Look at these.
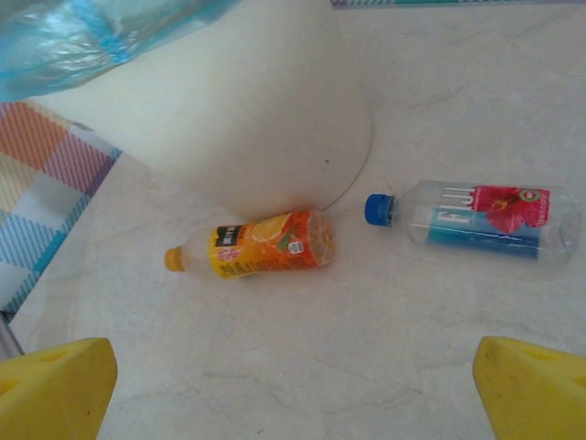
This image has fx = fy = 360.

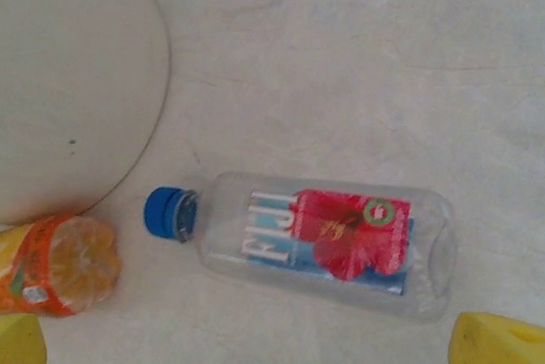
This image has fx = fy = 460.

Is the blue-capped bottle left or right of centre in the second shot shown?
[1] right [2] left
1
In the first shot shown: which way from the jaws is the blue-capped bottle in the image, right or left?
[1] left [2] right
2
